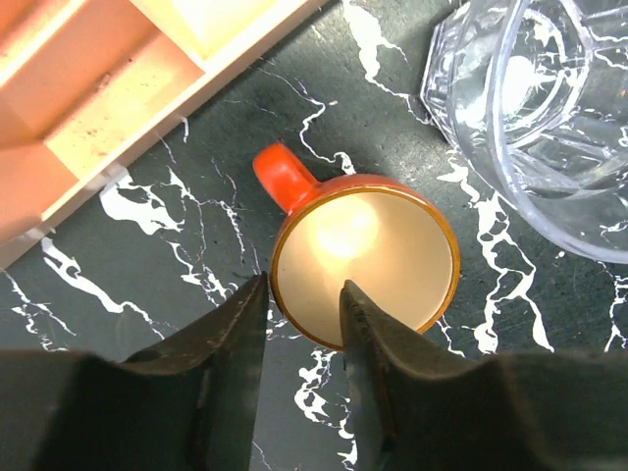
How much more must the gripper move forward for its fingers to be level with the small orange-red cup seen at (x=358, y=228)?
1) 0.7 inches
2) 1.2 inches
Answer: 1)
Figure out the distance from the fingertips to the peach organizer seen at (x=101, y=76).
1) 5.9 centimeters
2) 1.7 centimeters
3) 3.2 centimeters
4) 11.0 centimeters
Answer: 4)
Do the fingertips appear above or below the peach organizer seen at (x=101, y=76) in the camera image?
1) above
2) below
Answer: 2)
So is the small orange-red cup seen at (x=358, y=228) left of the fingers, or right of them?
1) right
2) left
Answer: 1)
